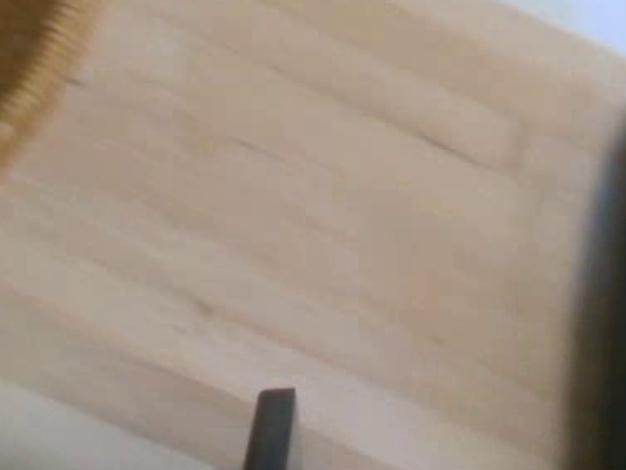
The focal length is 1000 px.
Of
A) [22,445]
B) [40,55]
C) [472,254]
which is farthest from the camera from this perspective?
[472,254]

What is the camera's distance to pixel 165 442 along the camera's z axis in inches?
13.41

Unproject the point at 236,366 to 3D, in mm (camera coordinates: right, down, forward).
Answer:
(-27, 46, 351)

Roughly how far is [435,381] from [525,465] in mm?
44

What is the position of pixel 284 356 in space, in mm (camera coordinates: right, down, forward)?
(-10, 43, 354)

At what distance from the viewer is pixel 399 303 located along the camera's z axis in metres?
0.366

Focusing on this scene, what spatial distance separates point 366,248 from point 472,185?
49 mm

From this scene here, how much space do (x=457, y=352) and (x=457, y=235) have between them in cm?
4.5

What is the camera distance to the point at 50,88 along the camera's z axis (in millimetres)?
290

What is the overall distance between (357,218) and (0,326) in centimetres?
13.0

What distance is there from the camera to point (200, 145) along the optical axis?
0.368 meters

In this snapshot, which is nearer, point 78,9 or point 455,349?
point 78,9

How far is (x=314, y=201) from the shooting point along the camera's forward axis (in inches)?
14.56

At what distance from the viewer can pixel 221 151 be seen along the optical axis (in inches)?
14.50

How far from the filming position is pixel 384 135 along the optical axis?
381 millimetres

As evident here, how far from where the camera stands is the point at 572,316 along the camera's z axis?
0.376 metres

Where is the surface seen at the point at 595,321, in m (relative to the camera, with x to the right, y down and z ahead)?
(0.106, 0.033, 0.377)

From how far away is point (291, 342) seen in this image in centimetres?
35.6

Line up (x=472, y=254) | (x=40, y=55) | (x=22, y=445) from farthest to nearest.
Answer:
(x=472, y=254) → (x=22, y=445) → (x=40, y=55)

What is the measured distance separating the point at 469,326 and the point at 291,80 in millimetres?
114

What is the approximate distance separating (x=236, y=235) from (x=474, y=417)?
10.8cm

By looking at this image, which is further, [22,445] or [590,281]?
[590,281]
